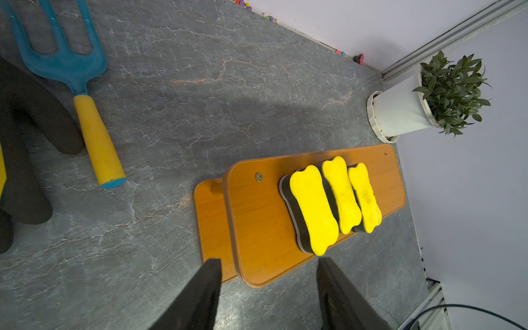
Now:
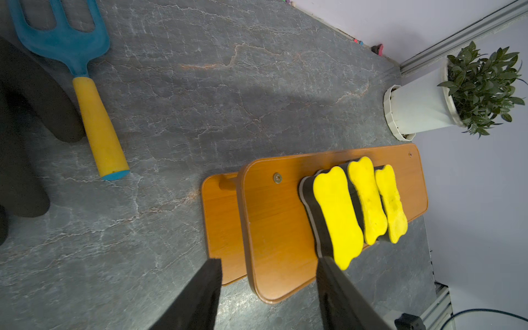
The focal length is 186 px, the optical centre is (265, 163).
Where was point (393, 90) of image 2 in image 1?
[375, 96]
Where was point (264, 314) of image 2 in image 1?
[258, 312]
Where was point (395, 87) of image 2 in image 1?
[377, 93]
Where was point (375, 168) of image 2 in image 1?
[349, 166]
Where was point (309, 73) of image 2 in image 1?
[294, 83]
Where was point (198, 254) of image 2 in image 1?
[192, 256]
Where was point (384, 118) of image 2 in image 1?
[368, 122]
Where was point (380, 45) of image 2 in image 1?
[361, 55]
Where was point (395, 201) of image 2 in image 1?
[368, 195]
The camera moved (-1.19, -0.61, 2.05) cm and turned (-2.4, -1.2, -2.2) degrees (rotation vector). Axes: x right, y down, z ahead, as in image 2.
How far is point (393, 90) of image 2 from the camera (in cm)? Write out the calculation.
Same point in image 1: (375, 96)
Lens distortion: small
With the camera's turn undone = (375, 96) rotated by (2.4, 1.2, 2.2) degrees = (385, 91)
Shift in x = 385 - 393 = -8 px, too small to triangulate
Estimated depth ~ 55.6 cm
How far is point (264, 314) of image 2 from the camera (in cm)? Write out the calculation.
Same point in image 1: (258, 312)
Lens distortion: small, but non-square pixels can throw off triangulation
Estimated depth ~ 27.1 cm
